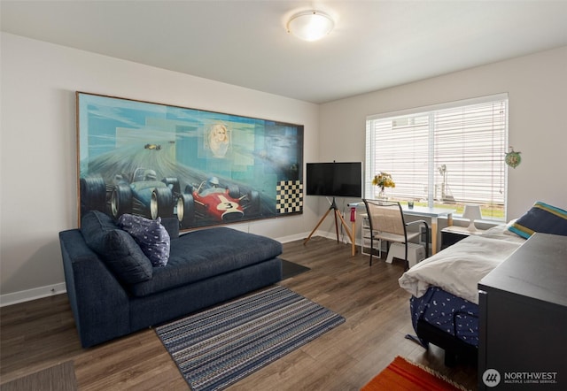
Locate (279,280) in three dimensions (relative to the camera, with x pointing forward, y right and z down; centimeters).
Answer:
(325, -5, 97)

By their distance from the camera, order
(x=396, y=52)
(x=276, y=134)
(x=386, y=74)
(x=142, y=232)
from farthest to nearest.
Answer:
1. (x=276, y=134)
2. (x=386, y=74)
3. (x=396, y=52)
4. (x=142, y=232)

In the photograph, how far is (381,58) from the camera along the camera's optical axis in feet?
10.8

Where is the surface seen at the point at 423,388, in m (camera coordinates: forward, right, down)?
(1.67, 0.82, 1.13)

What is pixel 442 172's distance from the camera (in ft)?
13.3

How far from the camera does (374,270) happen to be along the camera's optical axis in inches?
145

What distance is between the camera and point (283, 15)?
240 cm

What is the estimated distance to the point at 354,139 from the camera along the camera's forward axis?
16.4ft

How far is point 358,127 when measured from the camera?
493 centimetres

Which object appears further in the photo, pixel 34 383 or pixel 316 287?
pixel 316 287

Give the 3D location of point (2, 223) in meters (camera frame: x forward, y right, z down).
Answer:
(2.73, -2.68, 0.27)

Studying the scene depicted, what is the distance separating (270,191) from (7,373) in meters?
3.58

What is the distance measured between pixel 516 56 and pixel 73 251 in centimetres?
478

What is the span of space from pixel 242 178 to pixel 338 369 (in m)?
3.12

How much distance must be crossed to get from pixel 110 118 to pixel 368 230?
3792 millimetres

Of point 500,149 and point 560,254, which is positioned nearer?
point 560,254

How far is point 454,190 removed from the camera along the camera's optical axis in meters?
3.94

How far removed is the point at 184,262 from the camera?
254 centimetres

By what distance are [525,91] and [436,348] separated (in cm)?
305

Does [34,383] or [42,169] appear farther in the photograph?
[42,169]

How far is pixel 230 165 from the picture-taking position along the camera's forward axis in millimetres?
4305

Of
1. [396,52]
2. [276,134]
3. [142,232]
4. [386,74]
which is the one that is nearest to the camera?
[142,232]

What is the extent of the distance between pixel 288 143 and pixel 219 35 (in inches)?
97.9
